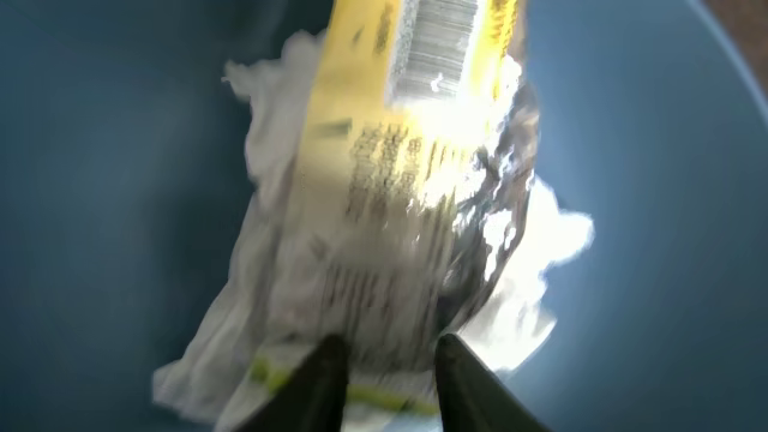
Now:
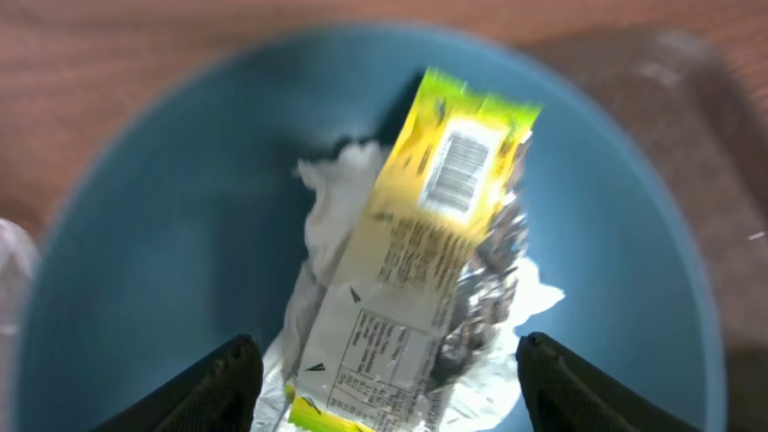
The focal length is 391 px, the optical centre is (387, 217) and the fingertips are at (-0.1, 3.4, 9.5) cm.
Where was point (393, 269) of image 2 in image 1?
[363, 202]
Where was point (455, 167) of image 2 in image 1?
[430, 37]
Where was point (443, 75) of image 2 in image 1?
out of view
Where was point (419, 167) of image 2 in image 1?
[377, 42]
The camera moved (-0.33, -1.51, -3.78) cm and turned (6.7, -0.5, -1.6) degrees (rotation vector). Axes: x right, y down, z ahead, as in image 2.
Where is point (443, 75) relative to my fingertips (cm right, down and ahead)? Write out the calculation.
Same point in image 1: out of view, so can't triangulate
Depth by eye ≈ 14.8 cm
Right of the camera = (x - centre x) · depth / focal length = (443 - 387) · 14.8 / 391 = 2.1 cm
Down from the camera = (y - centre y) · depth / focal length = (75 - 217) · 14.8 / 391 = -5.4 cm
From the fingertips = (right, down, depth) - fingertips = (2.1, -5.4, 14.8) - (-0.1, 3.4, 9.5) = (2.2, -8.8, 5.3) cm
Is that point where the fingertips would close? no
